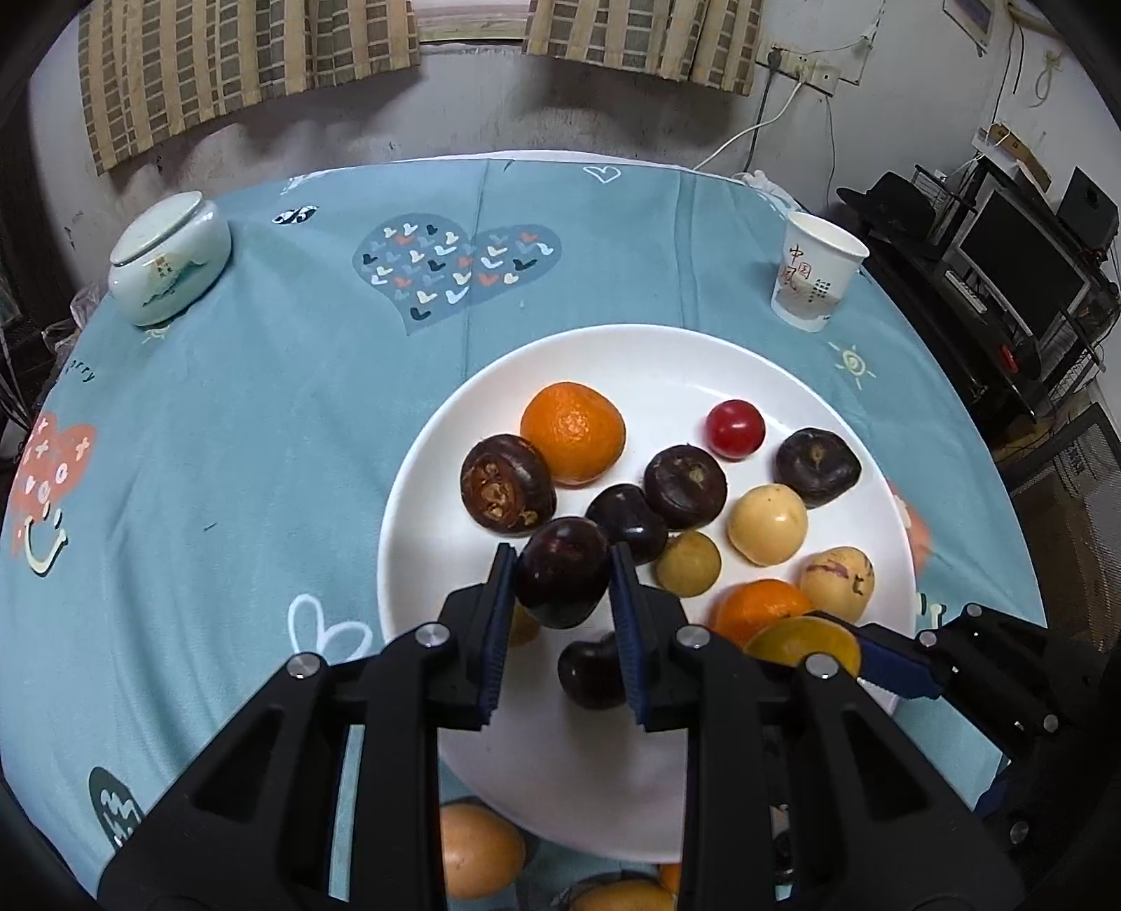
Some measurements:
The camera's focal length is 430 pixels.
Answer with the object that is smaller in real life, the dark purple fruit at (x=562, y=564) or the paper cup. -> dark purple fruit
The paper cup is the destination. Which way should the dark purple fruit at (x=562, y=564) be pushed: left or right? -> right
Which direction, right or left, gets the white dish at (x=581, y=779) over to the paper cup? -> right
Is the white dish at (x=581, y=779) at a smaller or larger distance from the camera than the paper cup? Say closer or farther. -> closer
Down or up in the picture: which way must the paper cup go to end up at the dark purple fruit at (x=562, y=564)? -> down
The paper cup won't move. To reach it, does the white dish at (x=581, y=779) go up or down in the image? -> up
